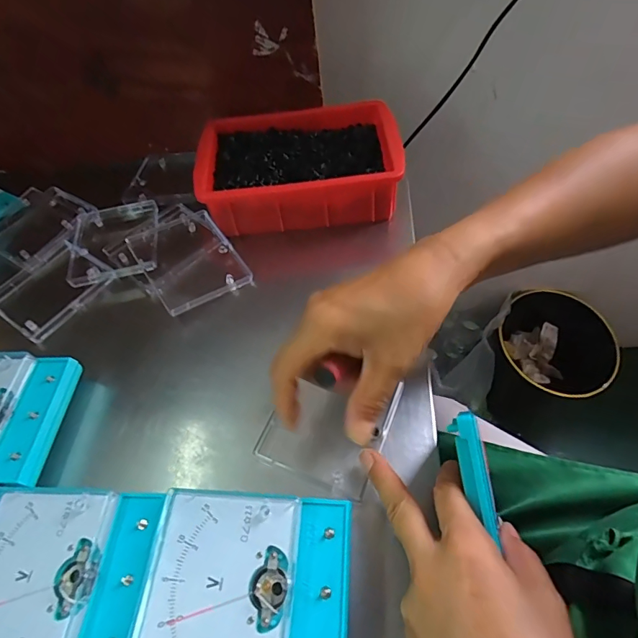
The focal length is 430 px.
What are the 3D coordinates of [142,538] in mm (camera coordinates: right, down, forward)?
(-109, 135, 266)

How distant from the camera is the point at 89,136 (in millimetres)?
513

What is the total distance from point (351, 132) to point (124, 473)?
0.401 m

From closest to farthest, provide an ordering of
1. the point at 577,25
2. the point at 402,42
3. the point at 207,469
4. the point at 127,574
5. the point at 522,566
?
the point at 522,566, the point at 127,574, the point at 207,469, the point at 402,42, the point at 577,25

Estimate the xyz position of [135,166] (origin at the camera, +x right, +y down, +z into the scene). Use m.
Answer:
(-0.233, -0.193, 0.548)

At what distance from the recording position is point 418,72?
62.0 cm

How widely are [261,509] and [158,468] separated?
0.336 ft

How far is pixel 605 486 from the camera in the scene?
44.5cm

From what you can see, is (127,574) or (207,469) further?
(207,469)

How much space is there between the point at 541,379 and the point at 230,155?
2.950ft

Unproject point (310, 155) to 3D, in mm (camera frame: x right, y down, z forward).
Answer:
(-9, -176, 465)

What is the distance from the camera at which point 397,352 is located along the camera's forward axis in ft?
0.799

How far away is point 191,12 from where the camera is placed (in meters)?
0.399

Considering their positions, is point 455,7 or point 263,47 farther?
point 455,7

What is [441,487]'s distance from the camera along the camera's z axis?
25.2 centimetres

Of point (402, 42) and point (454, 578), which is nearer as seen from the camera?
point (454, 578)

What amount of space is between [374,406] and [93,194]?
514 mm

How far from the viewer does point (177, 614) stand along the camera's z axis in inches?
9.36

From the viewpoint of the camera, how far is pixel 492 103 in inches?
24.07

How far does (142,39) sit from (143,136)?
113 mm

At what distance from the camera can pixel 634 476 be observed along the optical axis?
0.438m

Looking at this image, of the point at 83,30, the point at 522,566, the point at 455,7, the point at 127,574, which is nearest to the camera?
the point at 522,566

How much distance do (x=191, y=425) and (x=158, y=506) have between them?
0.073 metres
